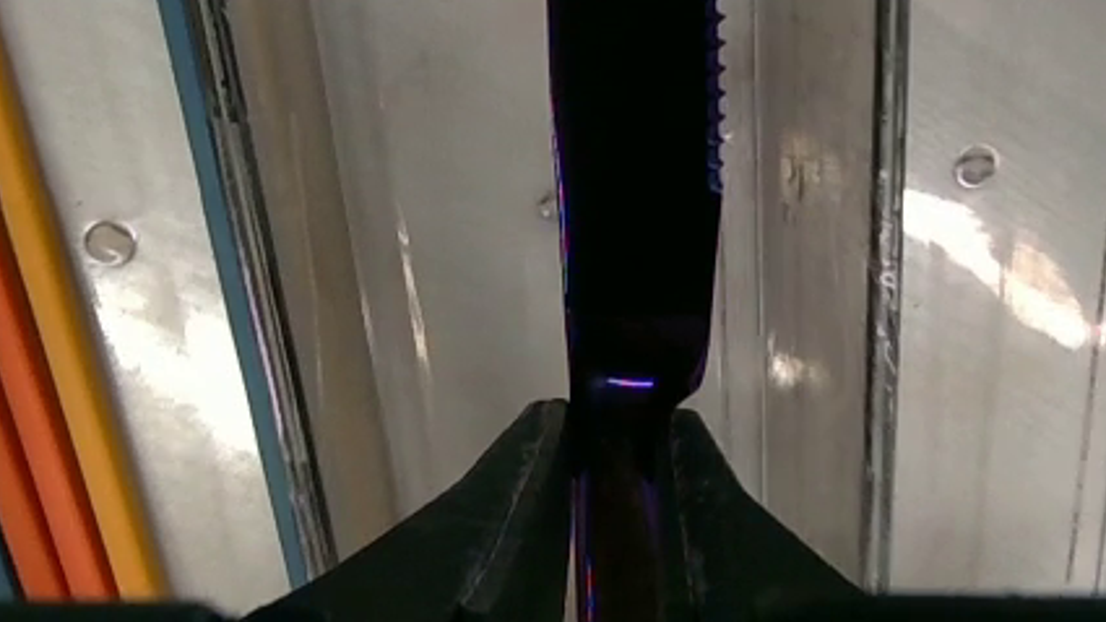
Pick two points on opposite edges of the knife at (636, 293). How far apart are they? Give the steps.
Real span ~ 1.8 cm
Edge pixels: (567, 294), (712, 293)
Span in pixels = sqrt((712 - 567)**2 + (294 - 293)**2) = 145 px
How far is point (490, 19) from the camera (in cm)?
17.0
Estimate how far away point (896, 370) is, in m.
0.208
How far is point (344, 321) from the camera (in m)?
0.185
